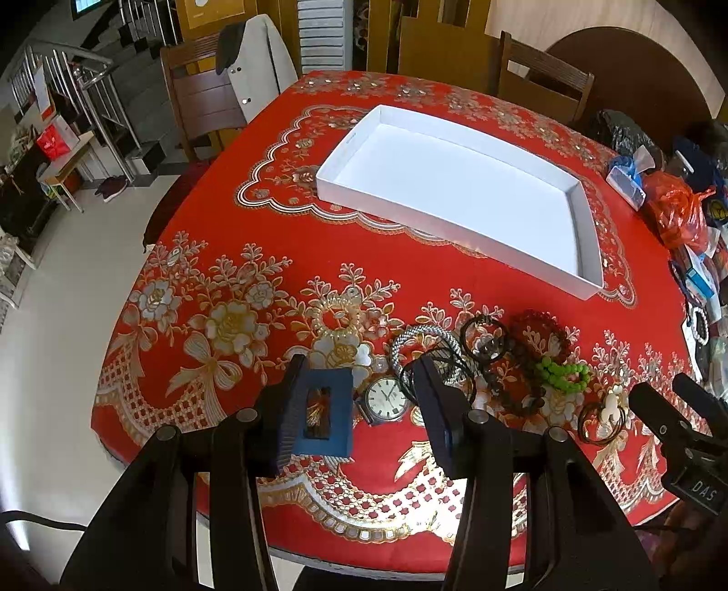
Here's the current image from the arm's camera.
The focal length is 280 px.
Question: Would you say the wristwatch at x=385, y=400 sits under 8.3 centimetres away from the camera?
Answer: no

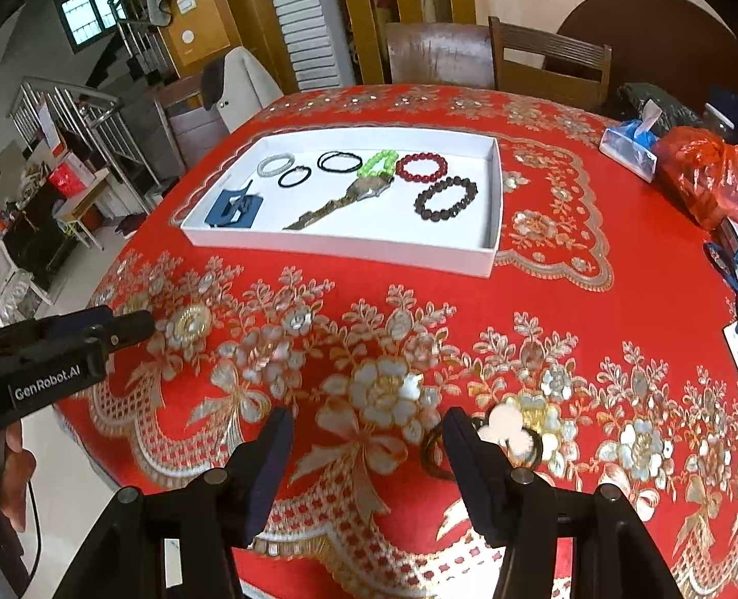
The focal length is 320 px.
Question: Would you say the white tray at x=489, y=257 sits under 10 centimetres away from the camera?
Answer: no

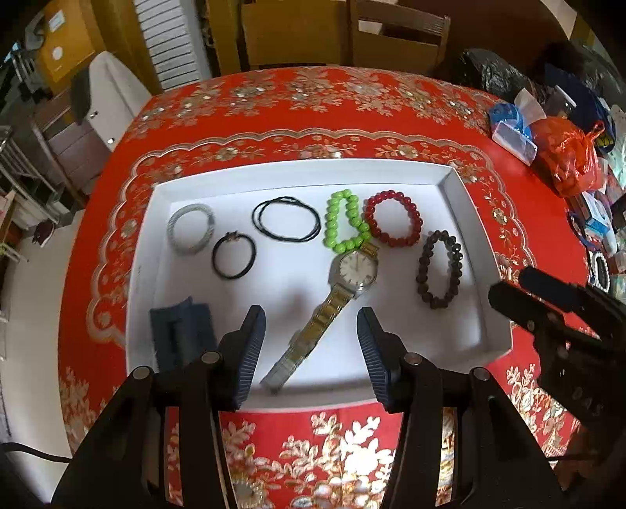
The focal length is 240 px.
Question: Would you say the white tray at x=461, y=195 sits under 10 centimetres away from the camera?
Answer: no

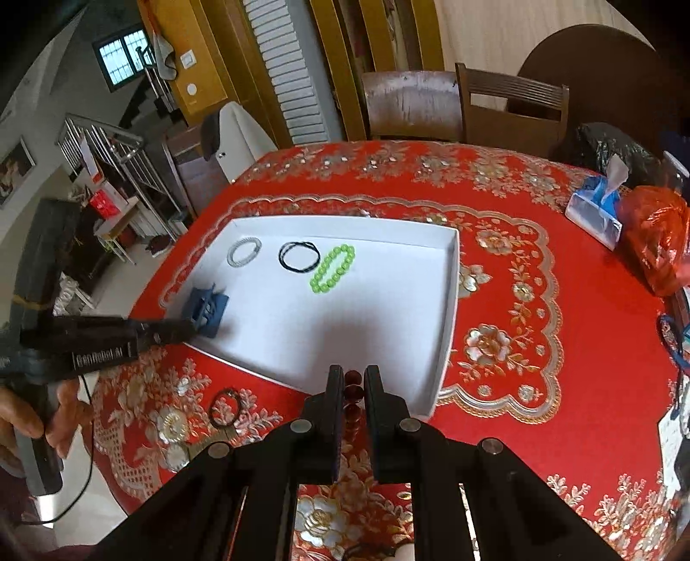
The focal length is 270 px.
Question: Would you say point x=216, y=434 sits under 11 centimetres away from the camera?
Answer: no

